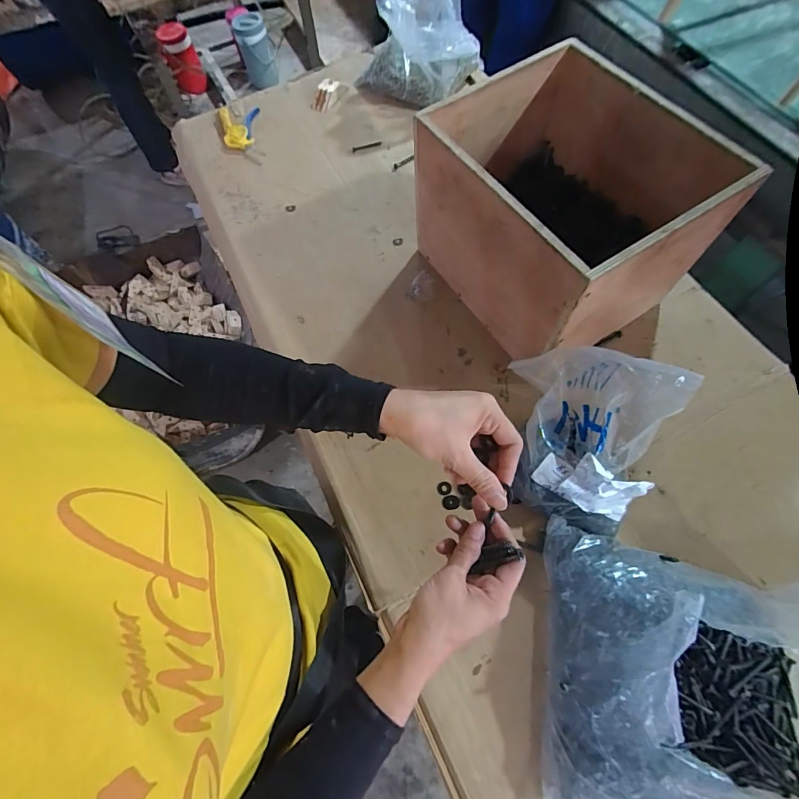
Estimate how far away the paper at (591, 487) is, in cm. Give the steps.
Opposite edges: (530, 476), (653, 486)
Physical size ≈ 14.7 cm
Size in pixels = √((653 - 530)² + (486 - 476)²) = 123 px
Focal length ≈ 410 px
Distance = focal length × physical size / size in pixels = 410 × 14.7 / 123 = 49.0 cm
